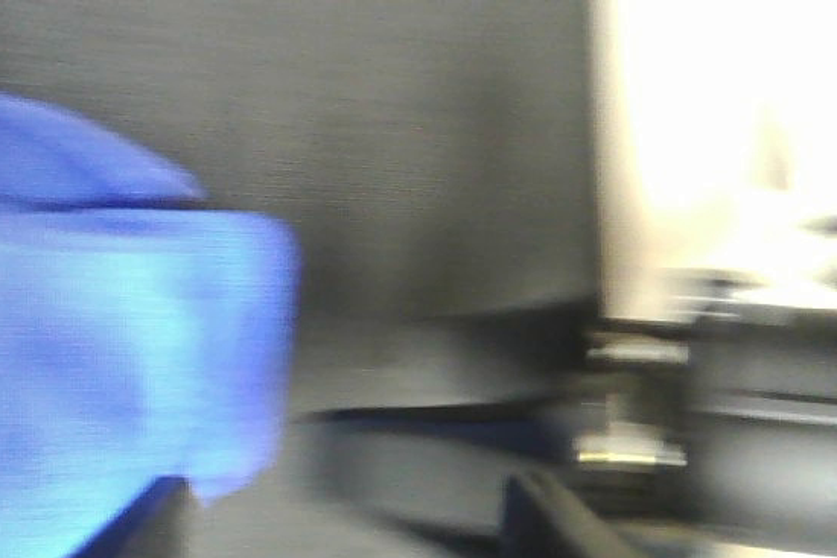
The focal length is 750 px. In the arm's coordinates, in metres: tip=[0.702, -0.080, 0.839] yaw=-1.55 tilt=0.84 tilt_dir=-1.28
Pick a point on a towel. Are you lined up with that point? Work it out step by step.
Towel: pixel (47, 411)
Going straight down, the gripper lands at: (42, 407)
Error right in the image ≈ 0.002 m
Error up in the image ≈ -0.001 m
Image right, in the arm's axes = (cos(yaw), sin(yaw)) = (cos(-1.55), sin(-1.55)) = (0.021, -1.000)
Image up, in the arm's axes = (-sin(yaw), cos(yaw)) = (1.000, 0.021)
Move = error right × image right + error up × image up = 0.002 × (0.021, -1.000) + (-0.001) × (1.000, 0.021) = (-0.001, -0.002) m
Goal = tip + move = (0.702, -0.080) + (-0.001, -0.002) = (0.701, -0.082) m
Length of the move = √((-0.001)² + (-0.002)²) = 0.002 m
Lined up (within 0.02 m)? 0.002 < 0.02, so yes
